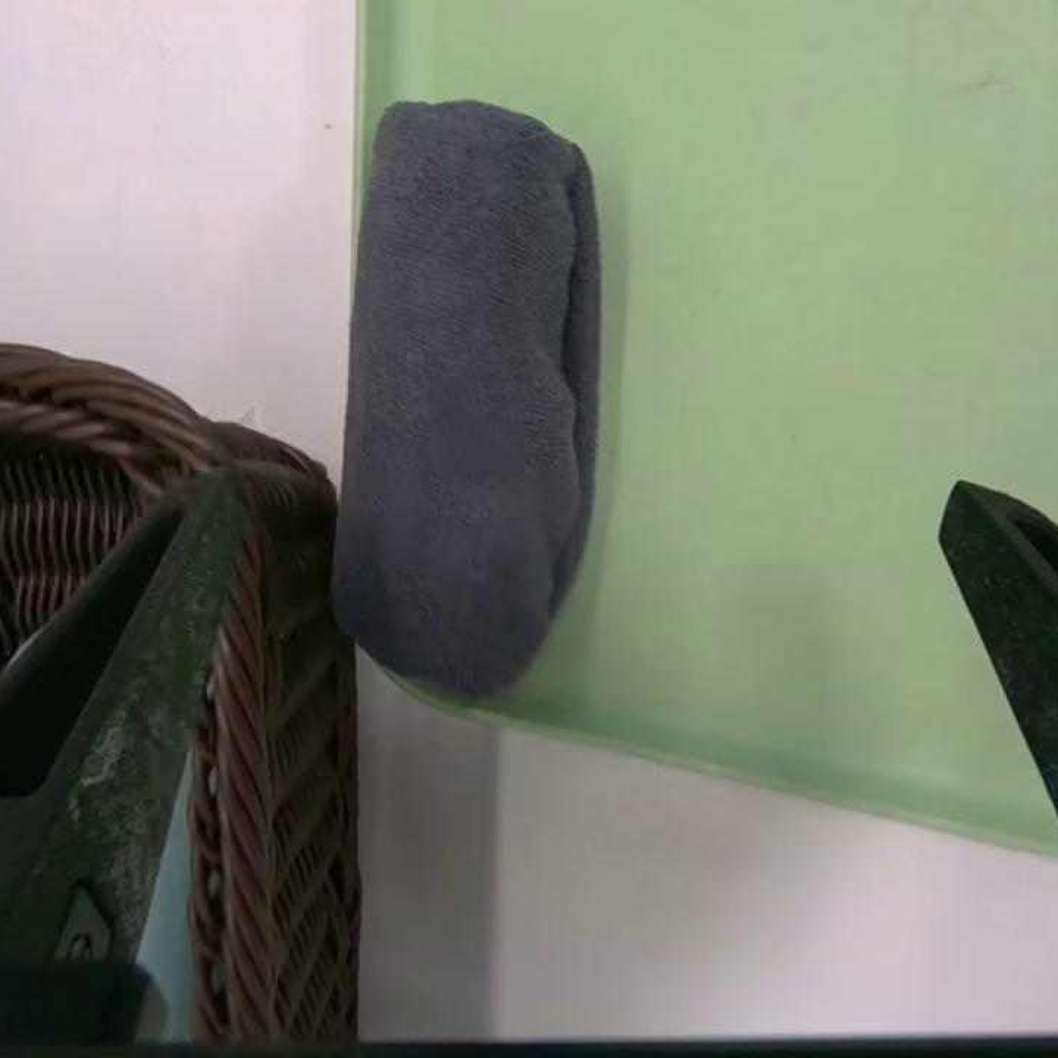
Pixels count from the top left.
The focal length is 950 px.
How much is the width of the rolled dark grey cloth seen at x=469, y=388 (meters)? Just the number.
0.058
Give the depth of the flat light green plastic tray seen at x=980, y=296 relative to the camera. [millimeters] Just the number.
198
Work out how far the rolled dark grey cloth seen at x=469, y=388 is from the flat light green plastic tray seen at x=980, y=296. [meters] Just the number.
0.109
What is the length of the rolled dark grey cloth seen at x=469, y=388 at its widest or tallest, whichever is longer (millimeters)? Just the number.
128
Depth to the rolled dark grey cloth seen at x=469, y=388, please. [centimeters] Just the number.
19.9
